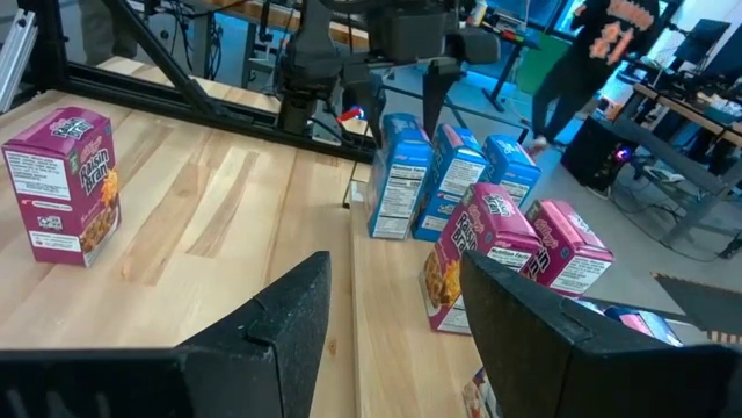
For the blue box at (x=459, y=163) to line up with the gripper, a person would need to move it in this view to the left.
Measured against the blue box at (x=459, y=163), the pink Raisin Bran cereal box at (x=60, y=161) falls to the left in the image.
